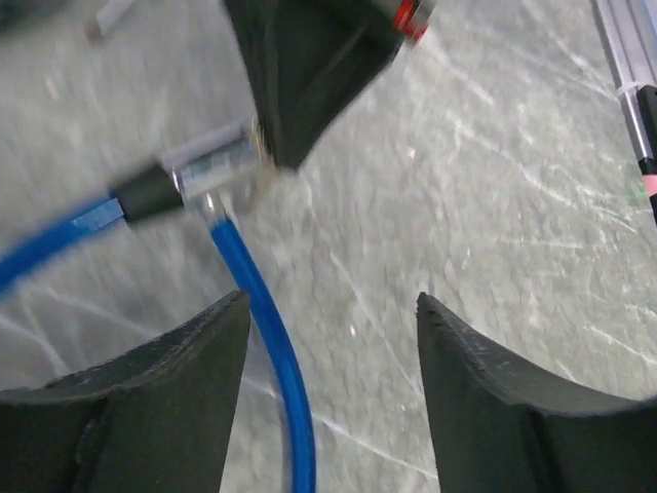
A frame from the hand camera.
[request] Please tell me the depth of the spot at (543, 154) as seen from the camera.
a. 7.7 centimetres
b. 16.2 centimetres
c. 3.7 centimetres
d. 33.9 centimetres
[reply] d
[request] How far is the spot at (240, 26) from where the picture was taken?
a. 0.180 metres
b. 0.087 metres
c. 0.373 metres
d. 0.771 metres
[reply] a
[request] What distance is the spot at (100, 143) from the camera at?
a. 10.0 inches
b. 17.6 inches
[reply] a
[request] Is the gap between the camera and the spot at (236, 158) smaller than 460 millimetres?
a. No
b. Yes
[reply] b
